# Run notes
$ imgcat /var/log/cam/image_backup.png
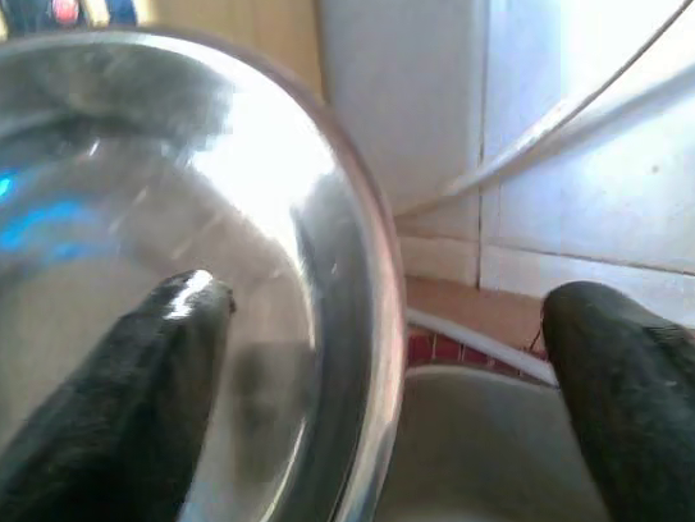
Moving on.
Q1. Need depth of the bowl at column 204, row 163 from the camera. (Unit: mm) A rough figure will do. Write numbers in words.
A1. One hundred forty-one millimetres.

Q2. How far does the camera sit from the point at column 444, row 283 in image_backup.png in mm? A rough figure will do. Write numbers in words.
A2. Four hundred nine millimetres.

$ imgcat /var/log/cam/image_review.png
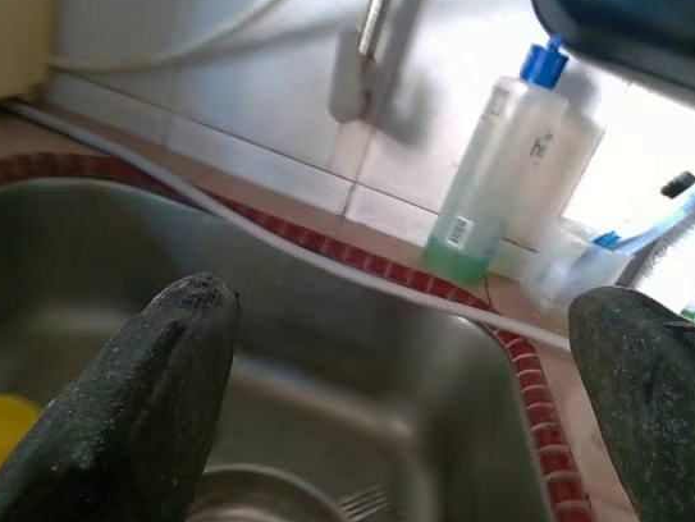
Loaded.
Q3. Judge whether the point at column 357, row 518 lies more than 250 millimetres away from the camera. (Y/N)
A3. Y.

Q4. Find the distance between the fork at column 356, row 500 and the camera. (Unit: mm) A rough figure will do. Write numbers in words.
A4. Four hundred four millimetres.

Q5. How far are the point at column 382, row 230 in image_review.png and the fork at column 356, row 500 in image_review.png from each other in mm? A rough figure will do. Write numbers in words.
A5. Two hundred fifty-three millimetres.

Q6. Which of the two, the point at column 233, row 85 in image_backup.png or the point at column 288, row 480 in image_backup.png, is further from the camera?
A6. The point at column 233, row 85 in image_backup.png.

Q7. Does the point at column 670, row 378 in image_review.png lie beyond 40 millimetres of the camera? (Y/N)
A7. Y.

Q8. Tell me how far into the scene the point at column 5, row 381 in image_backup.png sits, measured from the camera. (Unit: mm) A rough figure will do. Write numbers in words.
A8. One hundred thirty-five millimetres.

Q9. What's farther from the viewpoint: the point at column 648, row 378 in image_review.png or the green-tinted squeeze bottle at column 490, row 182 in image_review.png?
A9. The green-tinted squeeze bottle at column 490, row 182 in image_review.png.

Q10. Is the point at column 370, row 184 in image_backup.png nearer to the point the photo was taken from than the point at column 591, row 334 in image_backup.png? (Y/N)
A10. N.

